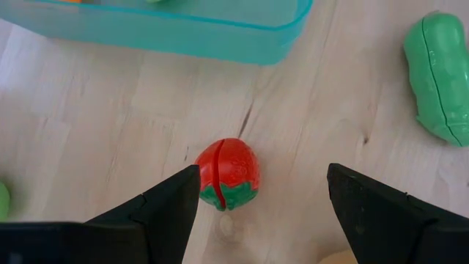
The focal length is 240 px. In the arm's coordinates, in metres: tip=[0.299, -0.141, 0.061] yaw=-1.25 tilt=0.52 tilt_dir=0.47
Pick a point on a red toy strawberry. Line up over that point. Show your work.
Red toy strawberry: at (227, 161)
Spot straight below the gripper: (258, 175)
Offset right in the picture ≈ -0.018 m
Offset up in the picture ≈ 0.008 m
Picture right, in the arm's axes = (cos(yaw), sin(yaw)) = (cos(-1.25), sin(-1.25)) = (0.315, -0.949)
Picture up, in the arm's axes = (-sin(yaw), cos(yaw)) = (0.949, 0.315)
Move = offset right × picture right + offset up × picture up = -0.018 × (0.315, -0.949) + 0.008 × (0.949, 0.315) = (0.002, 0.020) m
Goal = tip + move = (0.299, -0.141) + (0.002, 0.020) = (0.301, -0.121) m
Distance to move = √(0.002² + 0.020²) = 0.02010 m
Already lined up (within 0.02 m)? 0.02010 ≥ 0.02, so no
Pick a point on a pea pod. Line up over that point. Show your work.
Pea pod: at (437, 55)
Spot straight below the gripper: (258, 175)
Offset right in the picture ≈ 0.110 m
Offset up in the picture ≈ 0.073 m
Picture right, in the arm's axes = (cos(yaw), sin(yaw)) = (cos(-1.25), sin(-1.25)) = (0.315, -0.949)
Picture up, in the arm's axes = (-sin(yaw), cos(yaw)) = (0.949, 0.315)
Move = offset right × picture right + offset up × picture up = 0.110 × (0.315, -0.949) + 0.073 × (0.949, 0.315) = (0.104, -0.081) m
Goal = tip + move = (0.299, -0.141) + (0.104, -0.081) = (0.403, -0.222) m
Distance to move = √(0.104² + (-0.081)²) = 0.132 m
Already lined up (within 0.02 m)? 0.132 ≥ 0.02, so no
